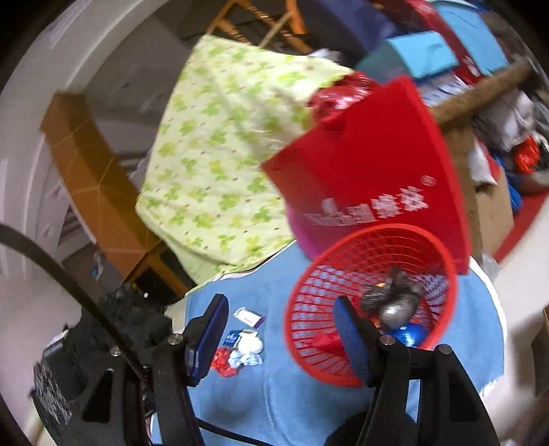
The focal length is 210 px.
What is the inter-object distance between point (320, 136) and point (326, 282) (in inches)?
9.63

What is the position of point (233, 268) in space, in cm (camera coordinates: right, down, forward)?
(-24.1, 14.7, 110.3)

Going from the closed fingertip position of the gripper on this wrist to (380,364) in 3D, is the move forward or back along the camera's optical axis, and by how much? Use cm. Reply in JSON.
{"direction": "back", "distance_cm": 6.4}

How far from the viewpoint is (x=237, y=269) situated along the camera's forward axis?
3.546 ft

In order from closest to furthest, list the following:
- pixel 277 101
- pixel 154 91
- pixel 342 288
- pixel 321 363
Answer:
pixel 321 363
pixel 342 288
pixel 277 101
pixel 154 91

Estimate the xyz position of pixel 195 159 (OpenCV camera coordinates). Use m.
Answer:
(-0.503, -0.498, 1.145)

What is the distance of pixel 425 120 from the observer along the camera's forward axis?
0.170 meters

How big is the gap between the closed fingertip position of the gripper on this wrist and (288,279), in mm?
576

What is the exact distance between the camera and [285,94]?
590mm

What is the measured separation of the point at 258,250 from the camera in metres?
1.100

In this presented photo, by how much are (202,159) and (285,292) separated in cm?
95.3

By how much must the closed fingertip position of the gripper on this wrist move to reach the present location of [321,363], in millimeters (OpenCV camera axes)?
(59, 132, 120)

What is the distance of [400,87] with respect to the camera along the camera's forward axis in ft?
0.513

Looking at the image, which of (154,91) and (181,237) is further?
(154,91)

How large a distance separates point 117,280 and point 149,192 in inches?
143.65

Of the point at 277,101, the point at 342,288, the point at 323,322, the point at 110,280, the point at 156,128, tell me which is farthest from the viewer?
the point at 110,280

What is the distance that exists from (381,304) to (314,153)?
0.235 metres

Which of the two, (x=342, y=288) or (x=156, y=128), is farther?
(x=156, y=128)

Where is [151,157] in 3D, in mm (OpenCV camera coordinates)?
(-873, -575, 1176)

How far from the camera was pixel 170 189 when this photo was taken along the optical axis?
3.998 feet

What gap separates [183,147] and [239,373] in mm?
1250

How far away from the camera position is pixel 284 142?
0.808 meters

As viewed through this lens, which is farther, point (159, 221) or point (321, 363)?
point (159, 221)

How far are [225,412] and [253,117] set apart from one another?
1024 millimetres

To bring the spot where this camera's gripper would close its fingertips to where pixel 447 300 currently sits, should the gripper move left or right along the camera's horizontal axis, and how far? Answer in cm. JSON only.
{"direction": "right", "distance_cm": 17.1}

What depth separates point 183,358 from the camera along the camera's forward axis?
0.228 ft

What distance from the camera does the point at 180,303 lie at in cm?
115.4
